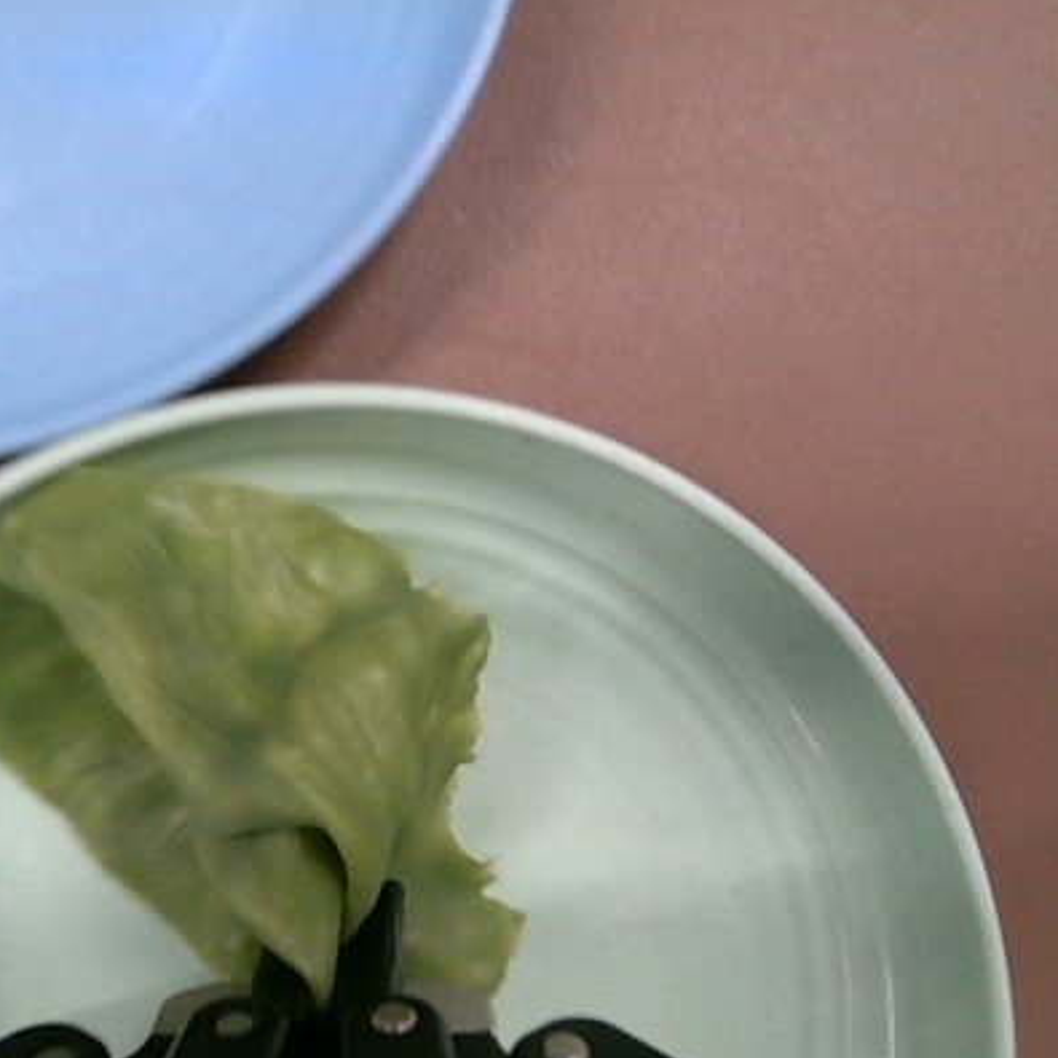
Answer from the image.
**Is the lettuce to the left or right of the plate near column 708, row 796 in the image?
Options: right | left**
left

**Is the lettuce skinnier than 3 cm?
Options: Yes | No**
No

